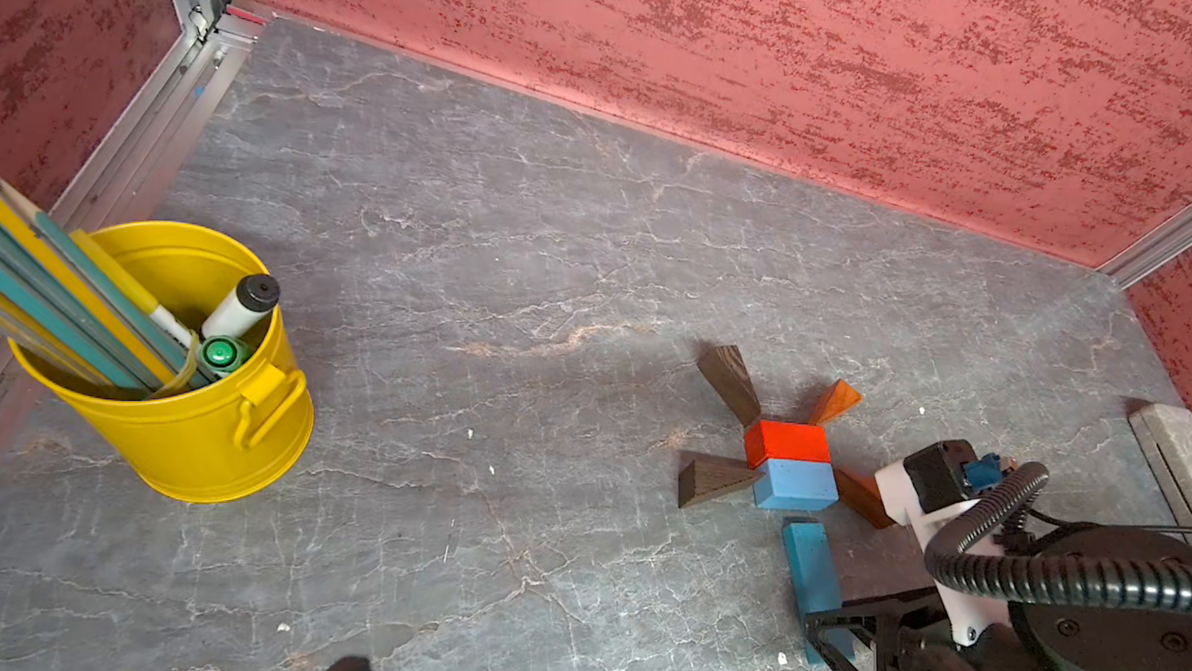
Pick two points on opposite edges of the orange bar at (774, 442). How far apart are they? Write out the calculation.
Physical span ≈ 6.6 cm
Edges: (746, 445), (825, 439)
Span in pixels = √((825 - 746)² + (445 - 439)²) = 79 px
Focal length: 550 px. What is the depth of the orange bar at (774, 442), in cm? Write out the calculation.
Distance = focal length · physical span / span in pixels = 550 · 6.6 / 79 = 45.9 cm
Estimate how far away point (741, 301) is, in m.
0.534
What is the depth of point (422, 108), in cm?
51.5
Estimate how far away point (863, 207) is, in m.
0.682
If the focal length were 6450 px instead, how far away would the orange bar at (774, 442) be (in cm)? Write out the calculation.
Distance = focal length · physical span / span in pixels = 6450 · 6.6 / 79 = 538.9 cm
